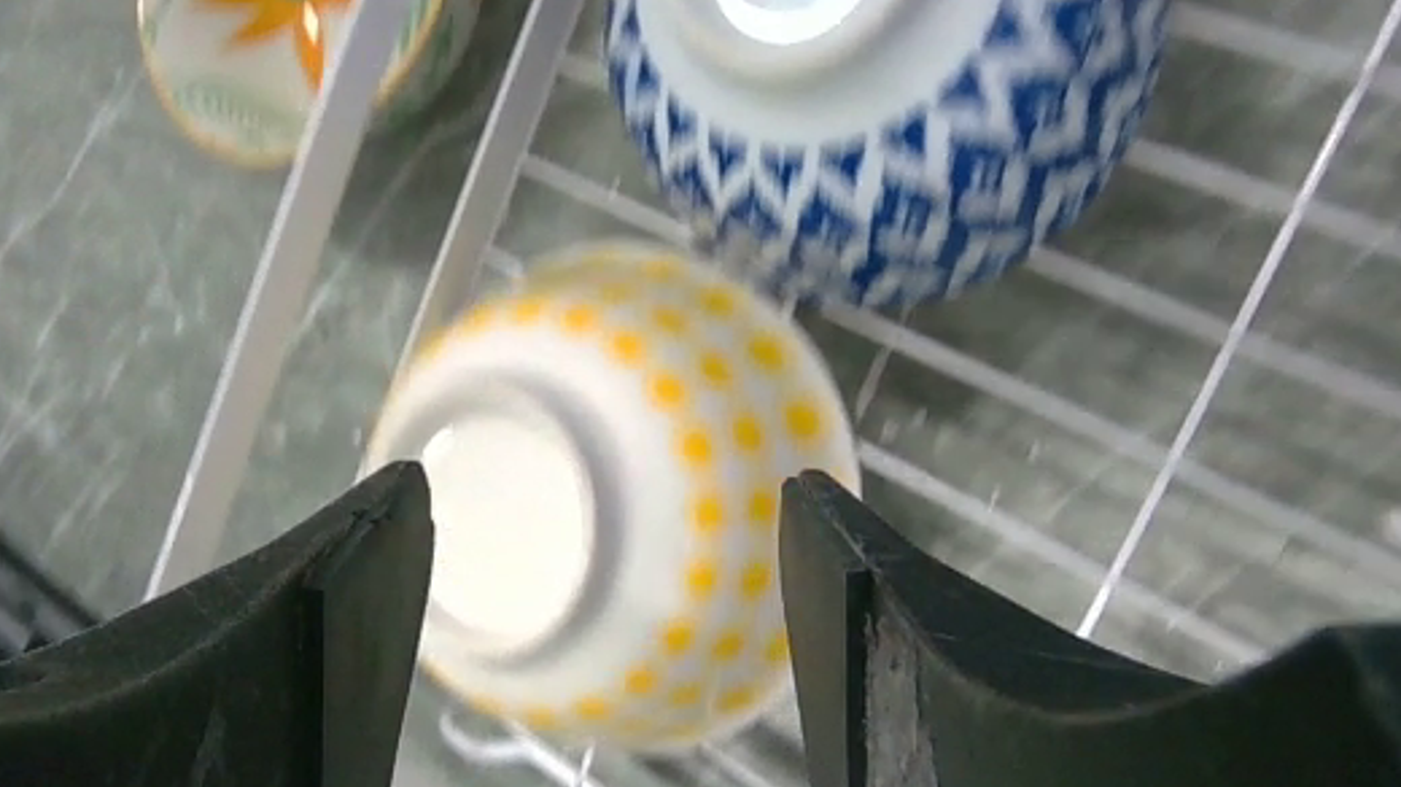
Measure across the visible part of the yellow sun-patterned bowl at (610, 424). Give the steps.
Real size ≈ 10.3 cm
Opposite edges: (524, 722), (685, 259)
Size in the image = √((685 − 524)² + (722 − 259)²) = 490 px
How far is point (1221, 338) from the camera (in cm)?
23.7
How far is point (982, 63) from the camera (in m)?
0.176
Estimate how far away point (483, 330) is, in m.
0.222
